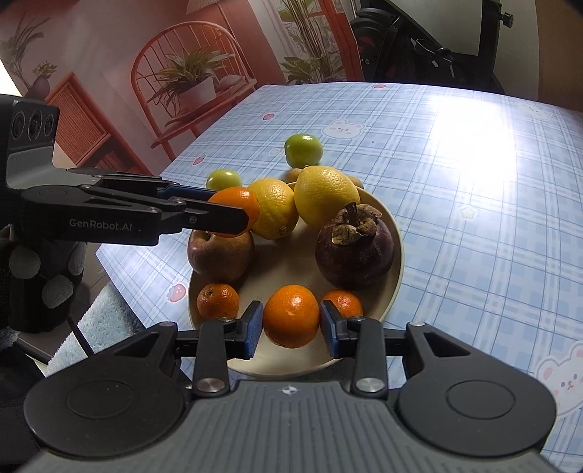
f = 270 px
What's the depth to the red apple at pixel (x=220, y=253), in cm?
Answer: 23.4cm
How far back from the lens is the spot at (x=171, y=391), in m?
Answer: 0.051m
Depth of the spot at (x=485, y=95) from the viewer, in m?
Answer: 0.322m
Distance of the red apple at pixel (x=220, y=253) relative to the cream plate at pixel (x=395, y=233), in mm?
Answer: 148mm
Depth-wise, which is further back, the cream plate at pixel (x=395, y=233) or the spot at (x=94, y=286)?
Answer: The spot at (x=94, y=286)
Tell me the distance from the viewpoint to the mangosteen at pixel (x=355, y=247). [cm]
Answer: 18.1cm
